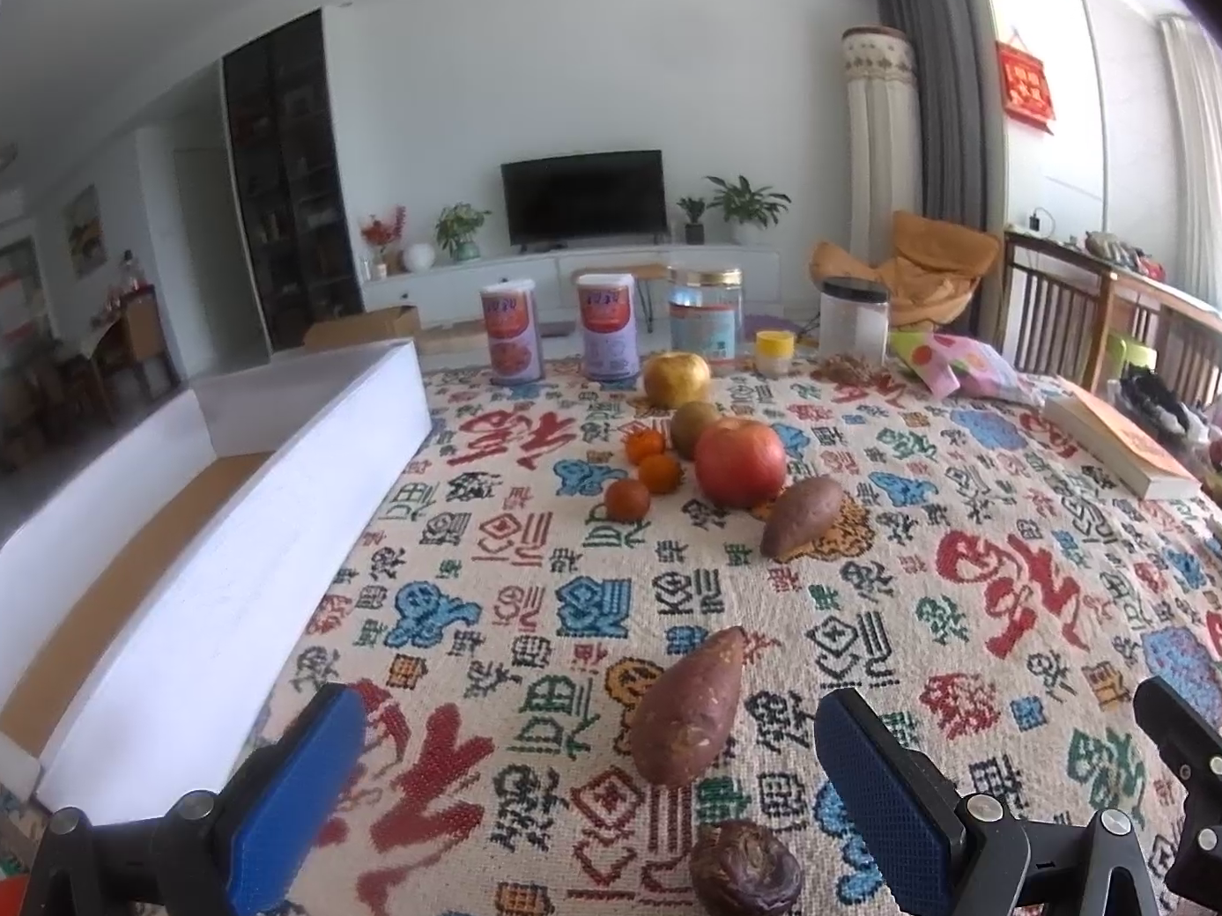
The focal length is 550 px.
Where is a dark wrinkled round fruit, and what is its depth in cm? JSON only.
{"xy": [748, 875], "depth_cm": 15.7}
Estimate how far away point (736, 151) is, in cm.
229.6
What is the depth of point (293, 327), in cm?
294.4
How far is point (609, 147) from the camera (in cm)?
236.7
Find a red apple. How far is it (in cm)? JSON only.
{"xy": [743, 466], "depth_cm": 35.3}
